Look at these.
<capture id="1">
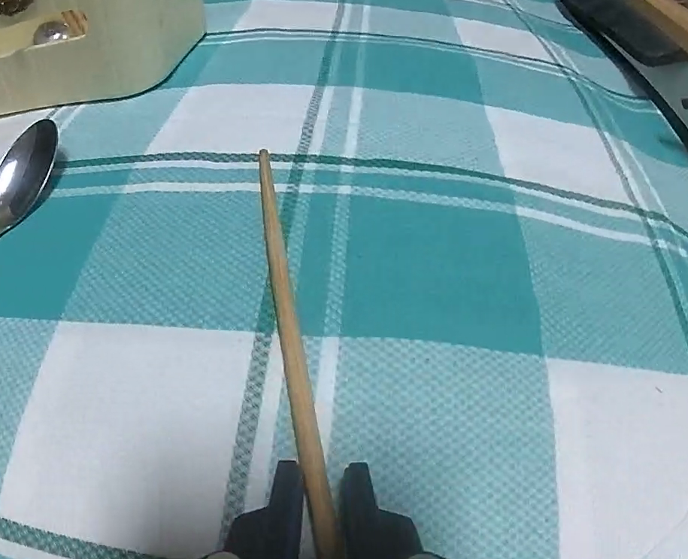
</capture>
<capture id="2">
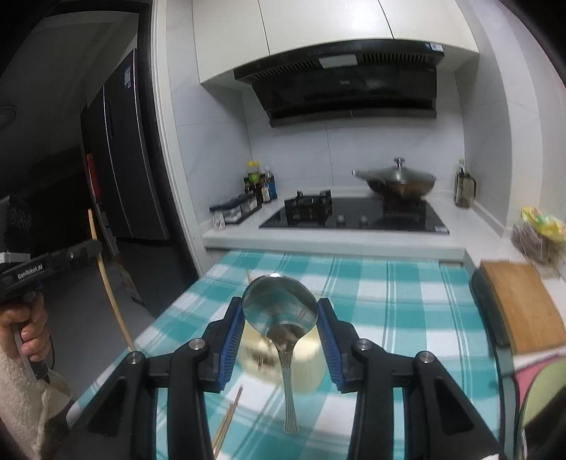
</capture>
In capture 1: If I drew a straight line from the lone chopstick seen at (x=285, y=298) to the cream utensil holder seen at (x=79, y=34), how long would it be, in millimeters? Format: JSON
{"estimate_mm": 210}
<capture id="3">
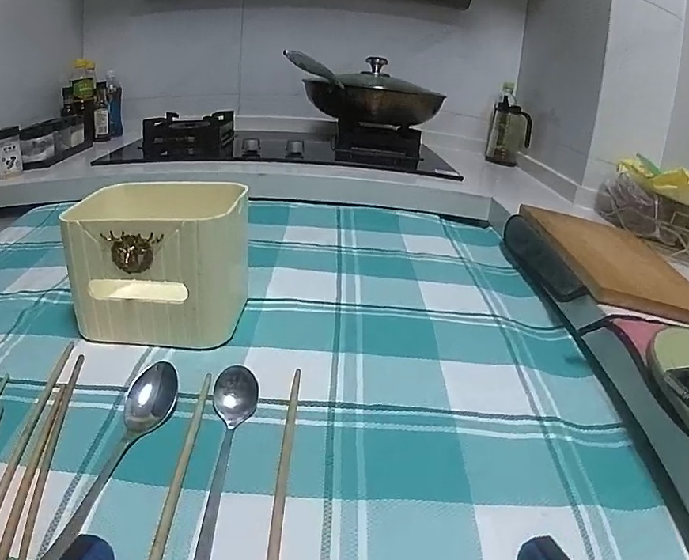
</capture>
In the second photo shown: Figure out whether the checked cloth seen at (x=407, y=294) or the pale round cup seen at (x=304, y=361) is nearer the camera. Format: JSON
{"estimate": "pale round cup"}
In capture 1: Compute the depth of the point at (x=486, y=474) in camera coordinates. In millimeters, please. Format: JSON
{"estimate_mm": 124}
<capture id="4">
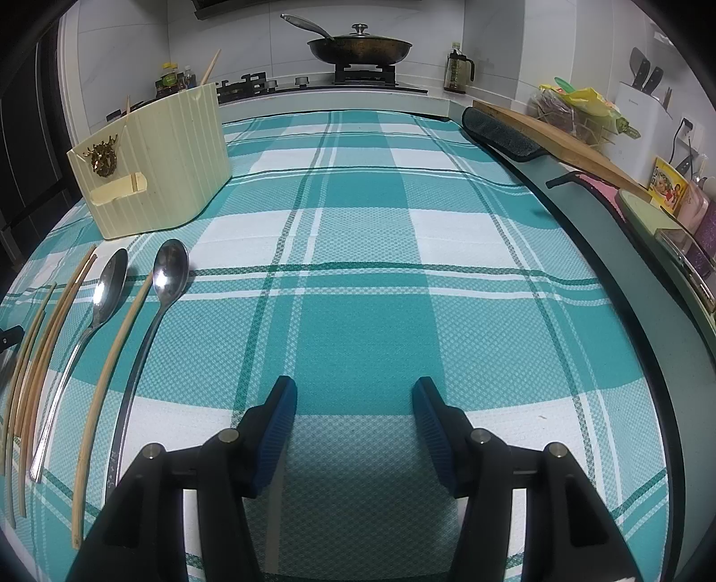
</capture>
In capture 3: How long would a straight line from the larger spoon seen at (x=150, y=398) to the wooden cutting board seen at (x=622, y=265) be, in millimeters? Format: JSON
{"estimate_mm": 556}
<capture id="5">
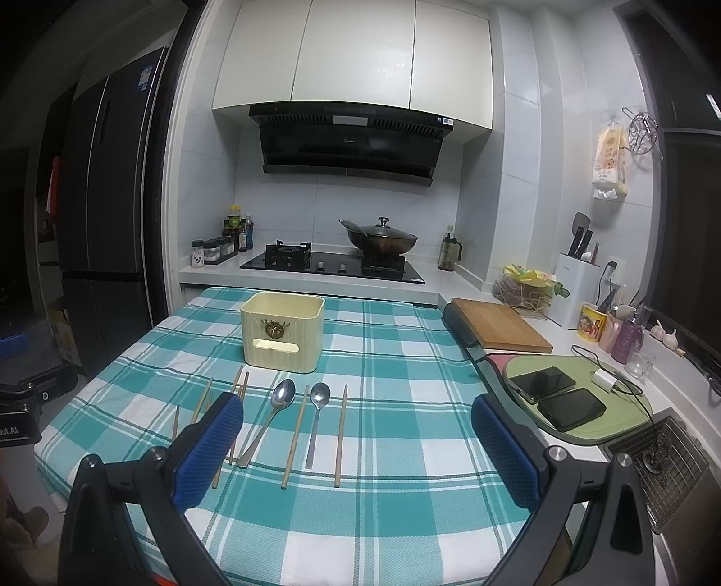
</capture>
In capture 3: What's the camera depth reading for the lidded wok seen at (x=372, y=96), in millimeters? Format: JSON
{"estimate_mm": 952}
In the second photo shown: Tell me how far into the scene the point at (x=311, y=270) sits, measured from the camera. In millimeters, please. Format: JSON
{"estimate_mm": 660}
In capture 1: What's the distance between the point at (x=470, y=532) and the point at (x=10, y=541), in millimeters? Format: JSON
{"estimate_mm": 141}
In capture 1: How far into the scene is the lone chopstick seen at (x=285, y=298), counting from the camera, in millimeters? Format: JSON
{"estimate_mm": 157}
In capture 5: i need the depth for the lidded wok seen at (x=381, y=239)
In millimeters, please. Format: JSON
{"estimate_mm": 1090}
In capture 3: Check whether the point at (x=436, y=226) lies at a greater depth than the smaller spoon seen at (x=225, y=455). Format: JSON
{"estimate": true}
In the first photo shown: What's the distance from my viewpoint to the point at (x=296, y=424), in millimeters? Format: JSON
{"estimate_mm": 130}
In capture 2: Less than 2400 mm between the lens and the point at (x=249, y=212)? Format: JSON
{"estimate": true}
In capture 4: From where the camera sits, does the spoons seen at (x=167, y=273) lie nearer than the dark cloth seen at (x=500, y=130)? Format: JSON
{"estimate": true}
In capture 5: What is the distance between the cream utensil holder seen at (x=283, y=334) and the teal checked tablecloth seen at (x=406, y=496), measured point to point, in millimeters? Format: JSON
{"estimate_mm": 358}
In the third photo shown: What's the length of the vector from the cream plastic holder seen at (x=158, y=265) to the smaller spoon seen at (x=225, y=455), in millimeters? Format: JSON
{"estimate_mm": 173}
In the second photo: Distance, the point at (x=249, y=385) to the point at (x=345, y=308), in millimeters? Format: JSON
{"estimate_mm": 281}
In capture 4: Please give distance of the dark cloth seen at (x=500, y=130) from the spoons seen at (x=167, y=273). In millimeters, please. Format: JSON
{"estimate_mm": 441}
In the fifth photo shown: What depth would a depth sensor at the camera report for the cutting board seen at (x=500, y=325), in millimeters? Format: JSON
{"estimate_mm": 683}
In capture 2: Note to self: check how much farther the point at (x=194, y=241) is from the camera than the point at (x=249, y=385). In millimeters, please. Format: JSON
{"estimate_mm": 547}
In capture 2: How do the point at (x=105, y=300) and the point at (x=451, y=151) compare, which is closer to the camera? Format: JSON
{"estimate": "point at (x=451, y=151)"}
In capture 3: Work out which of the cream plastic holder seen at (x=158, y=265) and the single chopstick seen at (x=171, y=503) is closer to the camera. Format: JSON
{"estimate": "single chopstick"}
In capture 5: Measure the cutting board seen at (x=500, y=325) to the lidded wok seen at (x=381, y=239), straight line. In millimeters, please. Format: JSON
{"estimate_mm": 598}
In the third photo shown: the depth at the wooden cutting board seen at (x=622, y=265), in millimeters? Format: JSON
{"estimate_mm": 551}
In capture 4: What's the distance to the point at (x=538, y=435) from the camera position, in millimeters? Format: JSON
{"estimate_mm": 101}
